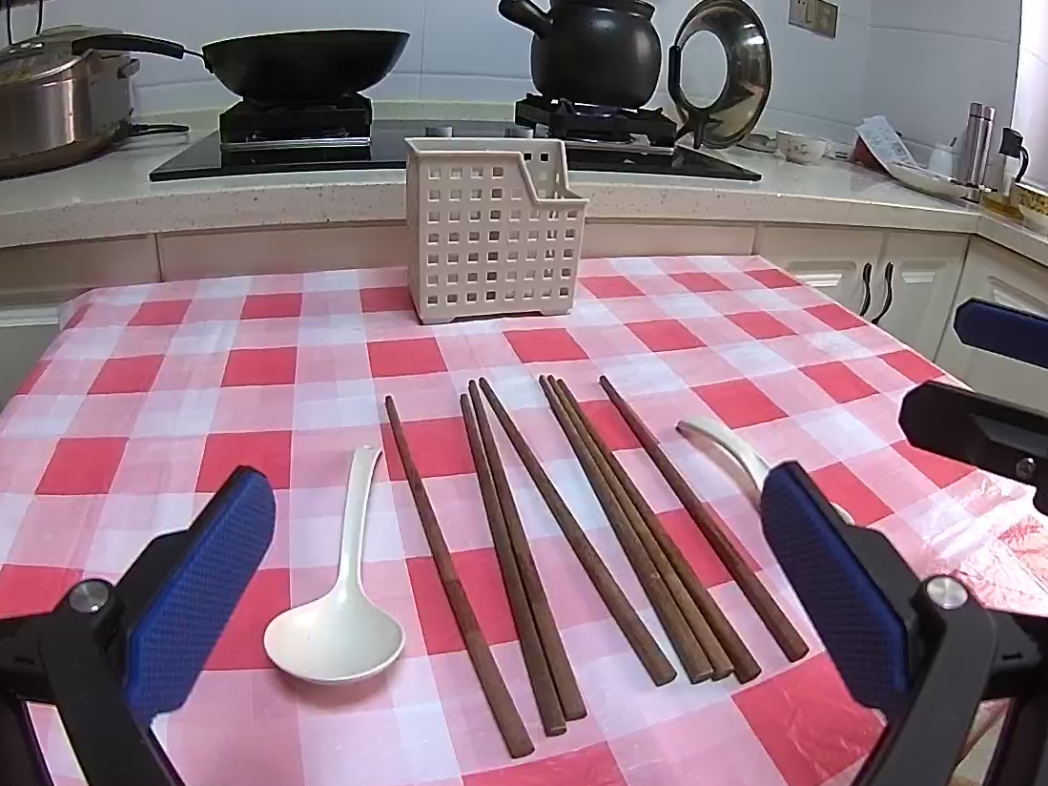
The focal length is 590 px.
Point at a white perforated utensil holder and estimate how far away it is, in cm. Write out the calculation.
Pixel: (492, 227)
Opposite edges: (495, 140), (495, 317)
Span in the image = 317 - 140 = 177 px
Physical span ~ 15.2 cm
Distance from the camera = focal length * physical span / span in the image = 590 * 15.2 / 177 = 50.7 cm
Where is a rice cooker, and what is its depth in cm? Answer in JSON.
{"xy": [43, 98], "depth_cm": 59.0}
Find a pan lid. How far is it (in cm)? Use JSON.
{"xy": [722, 70], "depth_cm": 102.4}
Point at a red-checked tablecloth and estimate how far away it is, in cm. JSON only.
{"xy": [293, 366], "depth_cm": 41.7}
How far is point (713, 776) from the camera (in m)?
0.16
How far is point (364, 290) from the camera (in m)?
0.56
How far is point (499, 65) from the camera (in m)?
1.13
